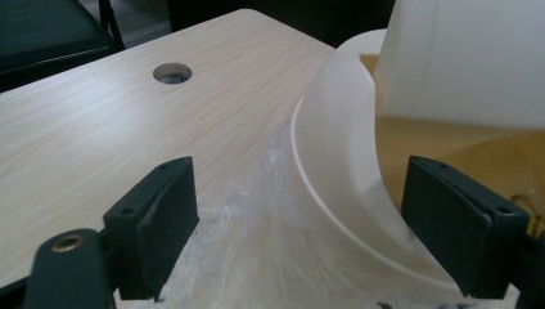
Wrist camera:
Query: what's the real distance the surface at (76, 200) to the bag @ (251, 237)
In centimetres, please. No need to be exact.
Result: 15 centimetres
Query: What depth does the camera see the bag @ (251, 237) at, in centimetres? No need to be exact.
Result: 23 centimetres
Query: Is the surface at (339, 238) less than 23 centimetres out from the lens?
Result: Yes
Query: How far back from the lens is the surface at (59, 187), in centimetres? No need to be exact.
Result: 24 centimetres
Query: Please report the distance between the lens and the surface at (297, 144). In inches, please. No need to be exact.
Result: 5 inches
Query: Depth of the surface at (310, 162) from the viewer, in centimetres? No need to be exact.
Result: 12 centimetres
